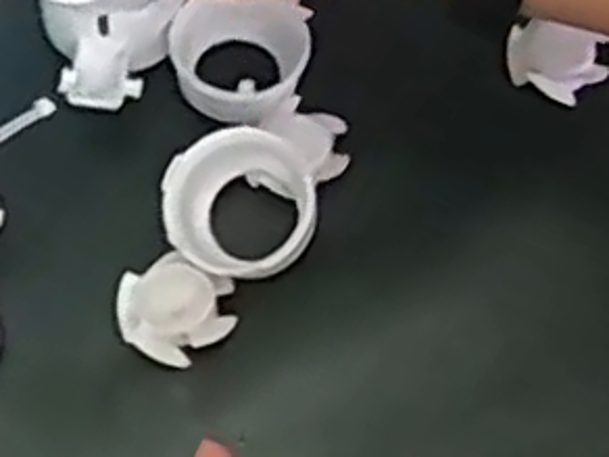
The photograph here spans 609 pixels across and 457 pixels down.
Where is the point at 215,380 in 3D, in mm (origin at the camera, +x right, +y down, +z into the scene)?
(-31, 54, 441)

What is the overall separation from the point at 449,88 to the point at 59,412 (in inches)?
7.74

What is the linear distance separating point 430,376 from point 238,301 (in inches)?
2.94

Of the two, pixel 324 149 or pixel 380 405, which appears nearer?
pixel 380 405

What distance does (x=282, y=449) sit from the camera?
0.43 m

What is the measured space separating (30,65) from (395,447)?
21.0 centimetres

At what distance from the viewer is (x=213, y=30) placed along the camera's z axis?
508mm

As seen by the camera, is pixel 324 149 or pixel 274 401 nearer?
pixel 274 401

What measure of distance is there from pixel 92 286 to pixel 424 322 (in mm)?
122

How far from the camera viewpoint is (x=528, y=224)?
47.9 centimetres

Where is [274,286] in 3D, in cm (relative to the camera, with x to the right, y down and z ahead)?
(-1.1, 2.1, 45.5)

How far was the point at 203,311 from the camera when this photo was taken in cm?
44.6

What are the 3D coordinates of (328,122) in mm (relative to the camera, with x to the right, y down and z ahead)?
(9, -42, 483)

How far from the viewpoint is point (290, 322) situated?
45.1 cm

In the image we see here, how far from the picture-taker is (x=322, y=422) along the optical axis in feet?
1.43

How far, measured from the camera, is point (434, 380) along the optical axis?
444 mm

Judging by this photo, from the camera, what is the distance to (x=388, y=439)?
1.426 ft

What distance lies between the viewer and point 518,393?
1.446 ft

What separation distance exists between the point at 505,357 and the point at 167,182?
0.453ft

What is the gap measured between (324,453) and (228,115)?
14.3 cm
